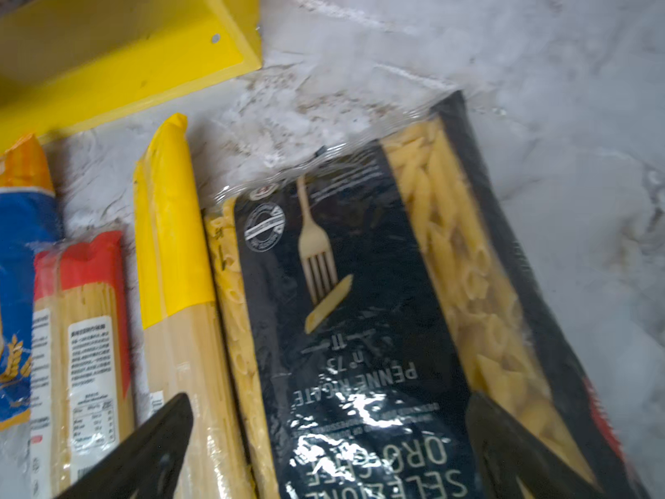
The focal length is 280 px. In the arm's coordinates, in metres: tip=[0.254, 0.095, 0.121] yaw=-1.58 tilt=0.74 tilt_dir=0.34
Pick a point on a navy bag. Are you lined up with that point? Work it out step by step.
Navy bag: pixel (360, 302)
Where the gripper would land if lowered vertically: (354, 376)
Offset right in the image ≈ 0.004 m
Offset up in the image ≈ 0.034 m
Image right, in the arm's axes = (cos(yaw), sin(yaw)) = (cos(-1.58), sin(-1.58)) = (-0.009, -1.000)
Image up, in the arm's axes = (-sin(yaw), cos(yaw)) = (1.000, -0.009)
Move = offset right * image right + offset up * image up = 0.004 * (-0.009, -1.000) + 0.034 * (1.000, -0.009) = (0.034, -0.004) m
Target = tip + move = (0.254, 0.095) + (0.034, -0.004) = (0.288, 0.091) m
Distance to move = sqrt(0.034^2 + (-0.004)^2) = 0.034 m
Lined up (within 0.02 m)? 0.034 >= 0.02, so no
